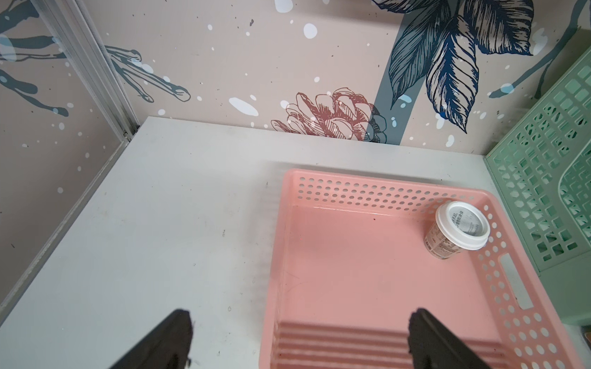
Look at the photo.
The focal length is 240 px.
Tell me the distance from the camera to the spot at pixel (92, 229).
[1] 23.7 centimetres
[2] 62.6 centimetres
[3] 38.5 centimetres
[3] 38.5 centimetres
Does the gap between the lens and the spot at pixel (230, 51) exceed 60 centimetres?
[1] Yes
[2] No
[2] No
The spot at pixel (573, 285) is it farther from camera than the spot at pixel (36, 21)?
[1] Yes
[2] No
[2] No
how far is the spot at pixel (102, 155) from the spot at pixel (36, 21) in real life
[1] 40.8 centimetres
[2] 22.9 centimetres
[2] 22.9 centimetres
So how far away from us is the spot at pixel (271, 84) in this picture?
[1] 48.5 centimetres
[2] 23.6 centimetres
[1] 48.5 centimetres
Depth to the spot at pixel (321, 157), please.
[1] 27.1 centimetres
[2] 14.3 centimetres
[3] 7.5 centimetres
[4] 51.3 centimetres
[4] 51.3 centimetres
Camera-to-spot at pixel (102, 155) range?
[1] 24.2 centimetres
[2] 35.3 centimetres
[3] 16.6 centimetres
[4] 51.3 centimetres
[4] 51.3 centimetres
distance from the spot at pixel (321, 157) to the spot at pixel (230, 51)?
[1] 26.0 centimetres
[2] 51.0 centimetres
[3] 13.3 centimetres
[1] 26.0 centimetres
